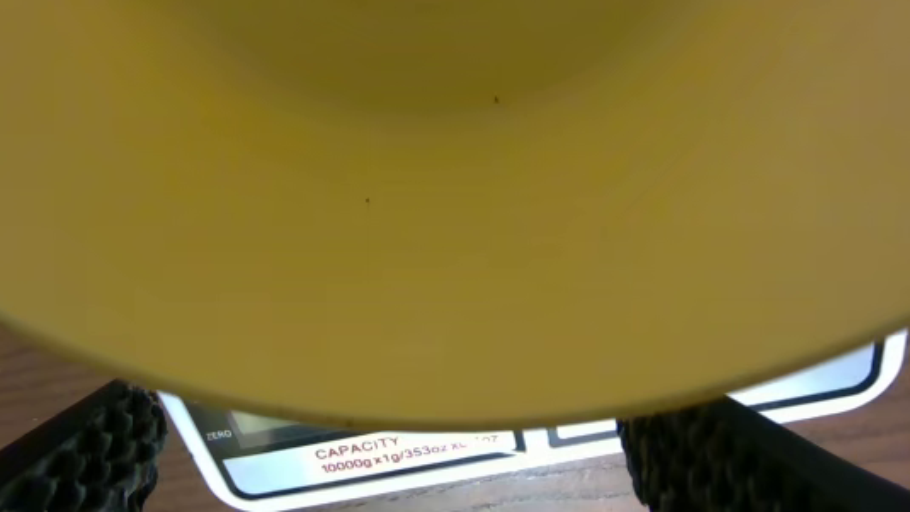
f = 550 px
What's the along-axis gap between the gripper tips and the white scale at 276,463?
Close to 0.014 m.
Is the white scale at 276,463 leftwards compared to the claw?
yes
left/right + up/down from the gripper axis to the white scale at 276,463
Go 0.023 m to the left and 0.033 m down.
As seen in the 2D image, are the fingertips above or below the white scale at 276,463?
The fingertips appear above the white scale at 276,463 in the 2D image.
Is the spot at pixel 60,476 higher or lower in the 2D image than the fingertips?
In the 2D image, the spot at pixel 60,476 appears lower than the fingertips.
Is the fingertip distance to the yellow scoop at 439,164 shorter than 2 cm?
no
